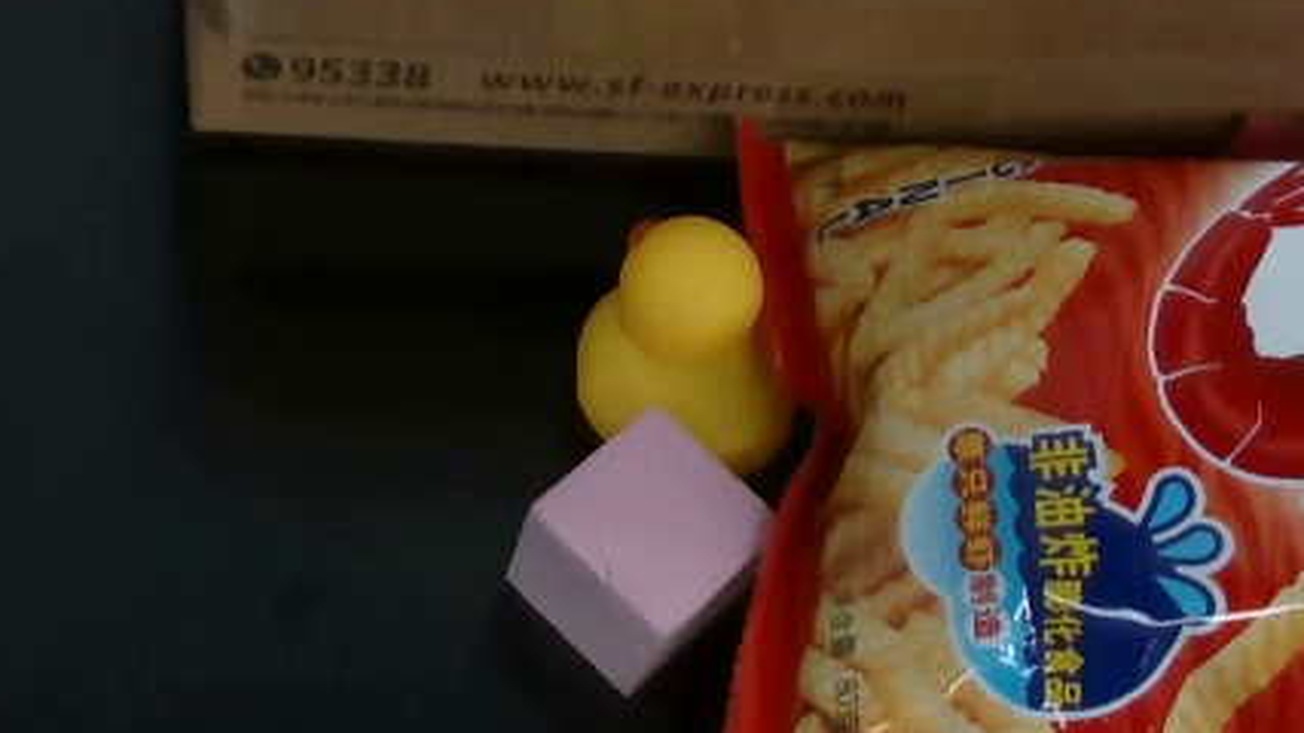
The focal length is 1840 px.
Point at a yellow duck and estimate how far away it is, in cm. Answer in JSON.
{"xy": [688, 325], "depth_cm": 36.6}
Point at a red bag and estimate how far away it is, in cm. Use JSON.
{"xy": [1094, 542], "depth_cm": 31.2}
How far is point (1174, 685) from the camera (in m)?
0.309
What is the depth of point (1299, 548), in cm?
30.8
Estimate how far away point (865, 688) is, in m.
0.317
